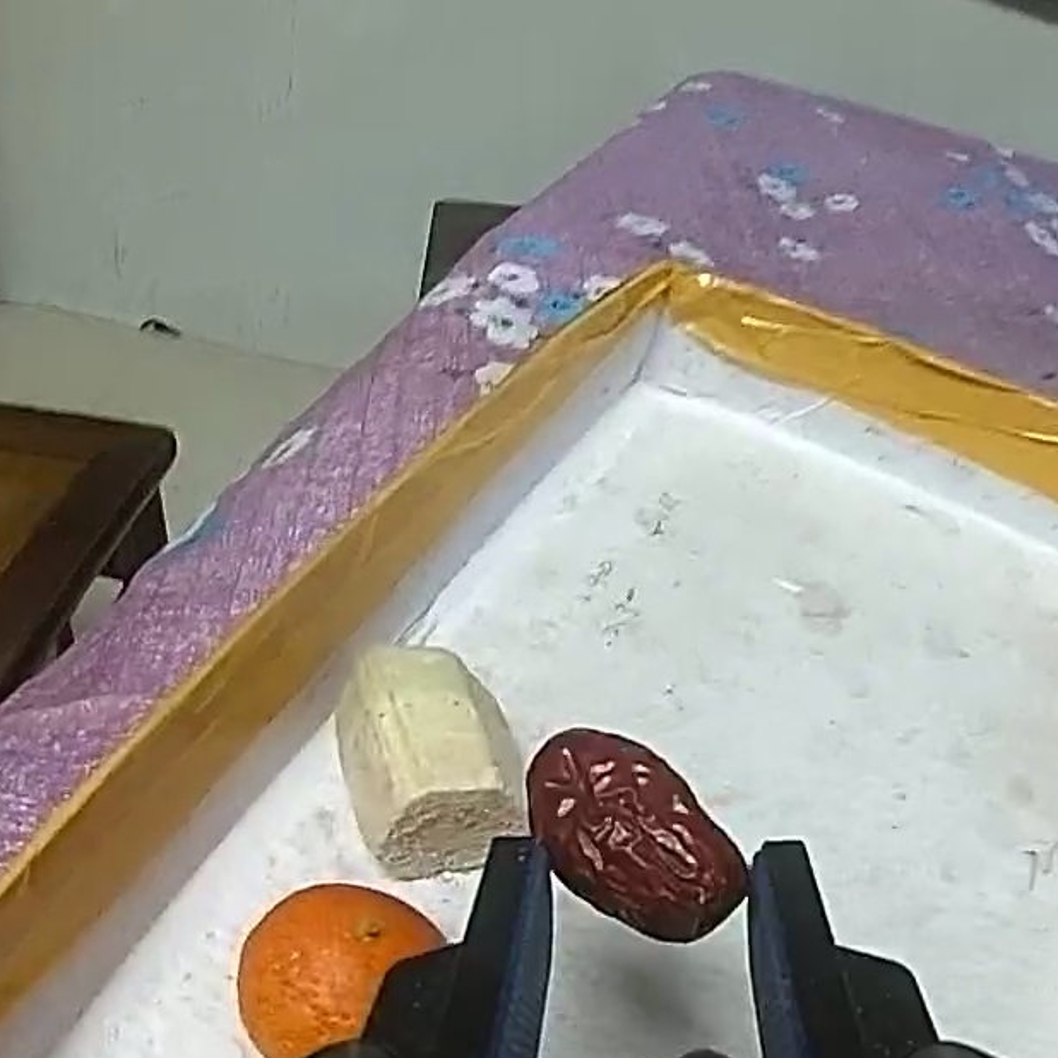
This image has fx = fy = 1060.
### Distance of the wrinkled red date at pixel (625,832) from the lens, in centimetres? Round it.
12 centimetres from the camera.

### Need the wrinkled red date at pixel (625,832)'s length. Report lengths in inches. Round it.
Maybe 1 inch.

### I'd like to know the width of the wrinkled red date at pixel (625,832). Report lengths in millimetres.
That'd be about 18 millimetres.

